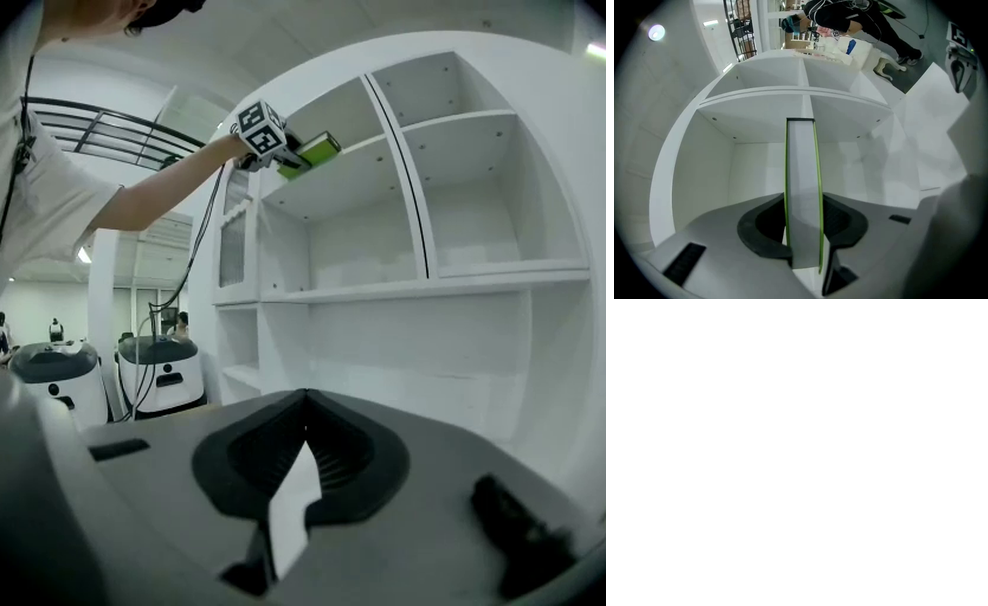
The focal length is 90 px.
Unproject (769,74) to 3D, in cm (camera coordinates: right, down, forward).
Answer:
(-15.0, -35.8, 33.5)

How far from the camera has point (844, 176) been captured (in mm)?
358

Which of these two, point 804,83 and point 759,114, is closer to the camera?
point 804,83

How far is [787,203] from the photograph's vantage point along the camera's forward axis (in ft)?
0.23

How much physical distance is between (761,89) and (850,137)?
38.6cm

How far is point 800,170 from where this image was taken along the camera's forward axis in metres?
0.08

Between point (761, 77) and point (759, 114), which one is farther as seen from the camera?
point (761, 77)

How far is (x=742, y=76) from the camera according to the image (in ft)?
1.03

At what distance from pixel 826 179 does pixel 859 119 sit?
25.6 centimetres

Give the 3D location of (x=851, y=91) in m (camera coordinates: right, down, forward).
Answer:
(0.285, -0.327, 0.408)

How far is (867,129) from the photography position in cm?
31.4

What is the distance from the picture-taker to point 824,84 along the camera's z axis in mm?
403

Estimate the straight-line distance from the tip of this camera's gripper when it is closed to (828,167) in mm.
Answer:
279

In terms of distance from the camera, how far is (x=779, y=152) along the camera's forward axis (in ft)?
1.21

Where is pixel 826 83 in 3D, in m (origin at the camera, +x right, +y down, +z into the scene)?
(0.137, -0.346, 0.395)

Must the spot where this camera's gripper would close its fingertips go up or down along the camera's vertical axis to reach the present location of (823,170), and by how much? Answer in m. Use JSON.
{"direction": "down", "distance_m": 0.038}

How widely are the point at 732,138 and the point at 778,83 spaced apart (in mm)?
353

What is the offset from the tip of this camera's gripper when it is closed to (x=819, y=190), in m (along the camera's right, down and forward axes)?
(0.009, -0.016, -0.035)

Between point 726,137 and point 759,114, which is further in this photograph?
point 726,137

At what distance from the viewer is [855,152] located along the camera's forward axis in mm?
405

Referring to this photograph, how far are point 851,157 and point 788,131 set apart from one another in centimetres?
39.9

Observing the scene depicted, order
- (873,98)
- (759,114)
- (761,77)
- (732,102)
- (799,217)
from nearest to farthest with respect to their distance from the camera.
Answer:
(799,217) < (732,102) < (759,114) < (873,98) < (761,77)

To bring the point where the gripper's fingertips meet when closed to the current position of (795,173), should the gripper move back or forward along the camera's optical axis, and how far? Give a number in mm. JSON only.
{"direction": "back", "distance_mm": 27}

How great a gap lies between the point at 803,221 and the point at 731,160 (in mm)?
414

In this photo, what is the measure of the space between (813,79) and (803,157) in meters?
0.46

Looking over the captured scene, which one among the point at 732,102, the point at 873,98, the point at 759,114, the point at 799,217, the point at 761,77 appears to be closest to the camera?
the point at 799,217

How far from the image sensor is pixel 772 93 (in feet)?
0.55
